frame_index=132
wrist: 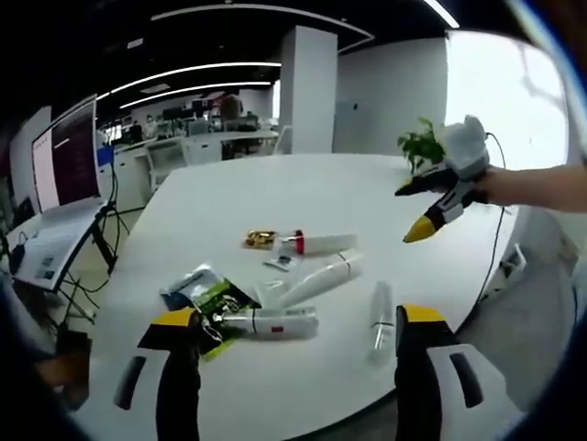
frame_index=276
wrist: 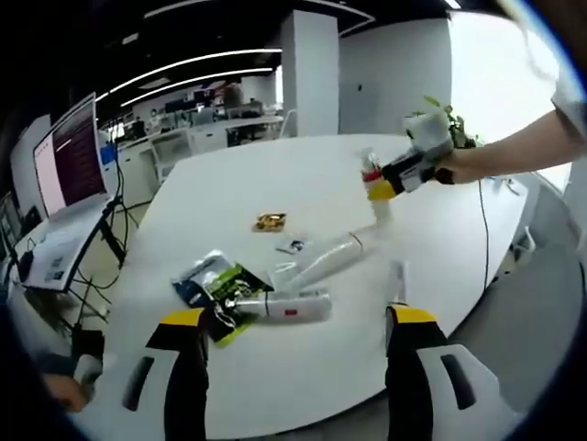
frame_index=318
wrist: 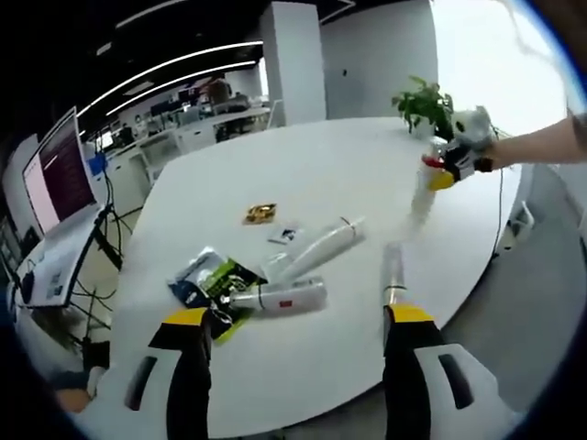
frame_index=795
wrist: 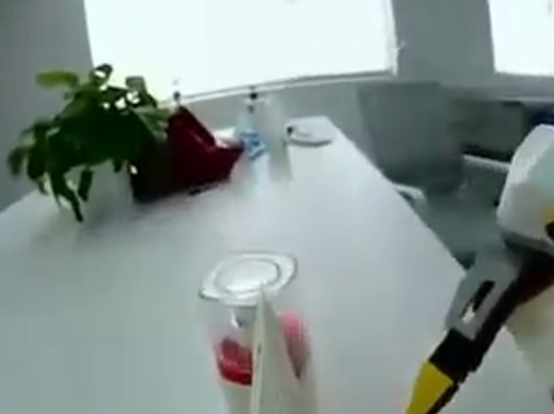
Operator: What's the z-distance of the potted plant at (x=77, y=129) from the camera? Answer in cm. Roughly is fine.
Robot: 72 centimetres
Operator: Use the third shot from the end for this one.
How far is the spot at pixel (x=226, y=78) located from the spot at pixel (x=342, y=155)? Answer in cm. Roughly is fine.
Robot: 507 centimetres
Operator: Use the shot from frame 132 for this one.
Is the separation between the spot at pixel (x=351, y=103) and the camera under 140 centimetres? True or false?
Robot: false
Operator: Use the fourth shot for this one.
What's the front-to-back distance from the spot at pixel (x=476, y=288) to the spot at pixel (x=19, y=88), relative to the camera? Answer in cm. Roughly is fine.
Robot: 190 centimetres
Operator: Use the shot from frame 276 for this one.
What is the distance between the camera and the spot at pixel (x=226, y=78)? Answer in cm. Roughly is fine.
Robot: 389 centimetres
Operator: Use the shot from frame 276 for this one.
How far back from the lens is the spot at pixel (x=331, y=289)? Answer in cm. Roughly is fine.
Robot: 28 centimetres
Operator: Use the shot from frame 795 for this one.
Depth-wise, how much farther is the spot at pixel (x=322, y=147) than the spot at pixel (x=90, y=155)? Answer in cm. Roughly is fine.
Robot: 44 centimetres
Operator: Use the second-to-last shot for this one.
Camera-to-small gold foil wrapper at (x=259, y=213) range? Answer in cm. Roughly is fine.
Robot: 41 centimetres
